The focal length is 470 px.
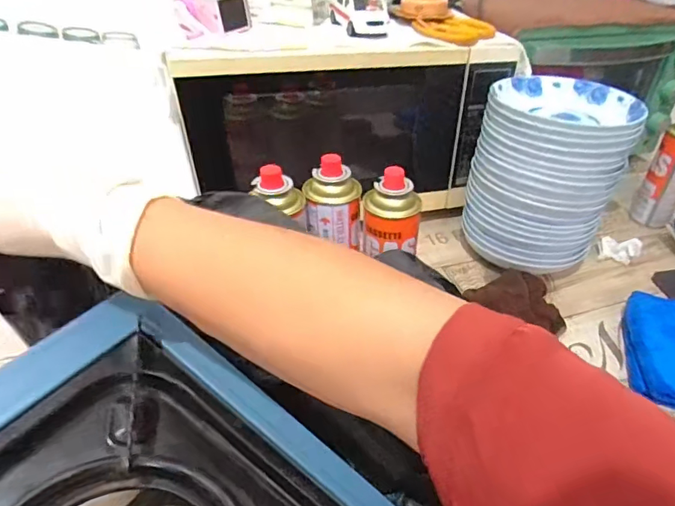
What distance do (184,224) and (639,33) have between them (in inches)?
34.63

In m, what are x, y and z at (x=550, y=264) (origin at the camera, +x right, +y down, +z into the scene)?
(0.308, 0.018, 0.651)

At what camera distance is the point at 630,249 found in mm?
665

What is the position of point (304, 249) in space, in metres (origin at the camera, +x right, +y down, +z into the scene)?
(-0.016, -0.001, 0.241)

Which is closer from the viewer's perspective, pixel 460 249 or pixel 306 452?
pixel 306 452

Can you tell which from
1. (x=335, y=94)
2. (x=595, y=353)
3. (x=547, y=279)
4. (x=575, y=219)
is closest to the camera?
(x=595, y=353)

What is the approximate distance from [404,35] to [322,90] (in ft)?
0.519

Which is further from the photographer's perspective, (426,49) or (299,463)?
(426,49)

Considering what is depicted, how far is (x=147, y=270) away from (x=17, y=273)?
0.250 metres

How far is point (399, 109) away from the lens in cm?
74.4

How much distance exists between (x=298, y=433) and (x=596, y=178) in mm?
491

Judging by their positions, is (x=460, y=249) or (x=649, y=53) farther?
(x=649, y=53)

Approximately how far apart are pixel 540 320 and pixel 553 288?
11.1cm

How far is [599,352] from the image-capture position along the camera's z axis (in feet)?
1.789

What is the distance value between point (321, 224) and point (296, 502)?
0.326m

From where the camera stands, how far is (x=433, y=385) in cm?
19.9

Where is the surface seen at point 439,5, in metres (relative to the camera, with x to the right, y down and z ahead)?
(0.145, -0.341, 0.681)

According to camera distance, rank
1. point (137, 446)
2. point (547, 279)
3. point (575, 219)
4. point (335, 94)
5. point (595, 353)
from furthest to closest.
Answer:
1. point (335, 94)
2. point (547, 279)
3. point (575, 219)
4. point (595, 353)
5. point (137, 446)

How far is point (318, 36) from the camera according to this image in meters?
0.615

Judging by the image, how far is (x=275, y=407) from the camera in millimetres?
316

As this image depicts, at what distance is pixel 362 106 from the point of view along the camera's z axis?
2.490 ft

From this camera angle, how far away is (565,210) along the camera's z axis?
605 millimetres

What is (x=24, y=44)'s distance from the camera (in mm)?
700
